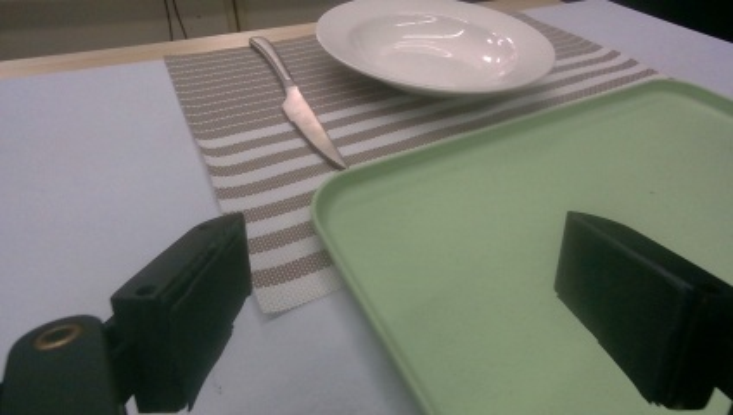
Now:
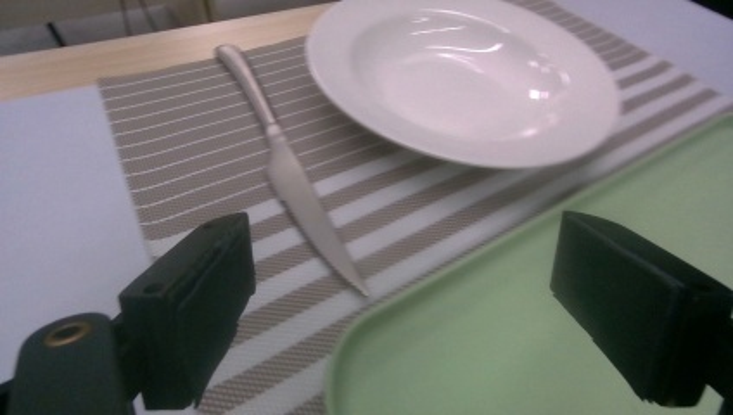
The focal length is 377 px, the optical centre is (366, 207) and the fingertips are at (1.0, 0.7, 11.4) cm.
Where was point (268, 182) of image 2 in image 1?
[283, 113]
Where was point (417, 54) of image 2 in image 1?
[400, 40]
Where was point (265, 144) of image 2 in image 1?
[282, 92]
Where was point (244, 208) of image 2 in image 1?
[264, 127]
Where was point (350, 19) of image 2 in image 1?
[350, 13]
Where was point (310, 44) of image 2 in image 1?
[319, 25]
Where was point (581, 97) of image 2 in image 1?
[523, 56]
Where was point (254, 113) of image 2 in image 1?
[276, 76]
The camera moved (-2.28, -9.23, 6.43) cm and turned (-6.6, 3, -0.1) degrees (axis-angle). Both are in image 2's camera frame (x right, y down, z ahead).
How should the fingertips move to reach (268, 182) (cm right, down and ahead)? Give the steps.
Same point in image 1: (283, 113)
Lens distortion: small
Corrected for the turn = (283, 113) rotated by (6.6, -3, 0.1) degrees = (259, 63)
Disparity in y = 63 - 182 = -119 px
Pixels from centre = 63 - 207 = -144 px
Depth = (focal length * move down - pixels from centre * move ahead) / disparity = (377 * (-9.23) - (-144) * 6.43) / (-119) = (-3479.71 - (-925.92)) / (-119) = -2553.79 / (-119) = 21.5 cm
Right of the camera = (x - centre x) * depth / focal length = (268 - 366) * 21.5 / 377 = -5.6 cm
Down from the camera = (y - centre y) * depth / focal length = (182 - 207) * 21.5 / 377 = -1.4 cm
From the fingertips = (right, down, depth) - fingertips = (-5.6, -1.4, 21.5) - (1.0, 0.7, 11.4) = (-6.6, -2.1, 10.1) cm
Between the fingers? no
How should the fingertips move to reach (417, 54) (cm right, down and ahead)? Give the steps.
Same point in image 1: (400, 40)
Lens distortion: small
Corrected for the turn = (400, 40) rotated by (6.6, -3, 0.1) degrees = (382, -14)
Disparity in y = -14 - 54 = -68 px
Pixels from centre = -14 - 207 = -221 px
Depth = (focal length * move down - pixels from centre * move ahead) / disparity = (377 * (-9.23) - (-221) * 6.43) / (-68) = (-3479.71 - (-1421.03)) / (-68) = -2058.68 / (-68) = 30.3 cm
Right of the camera = (x - centre x) * depth / focal length = (417 - 366) * 30.3 / 377 = 4.1 cm
Down from the camera = (y - centre y) * depth / focal length = (54 - 207) * 30.3 / 377 = -12.3 cm
From the fingertips = (right, down, depth) - fingertips = (4.1, -12.3, 30.3) - (1.0, 0.7, 11.4) = (3.1, -13.0, 18.9) cm
Between the fingers? no
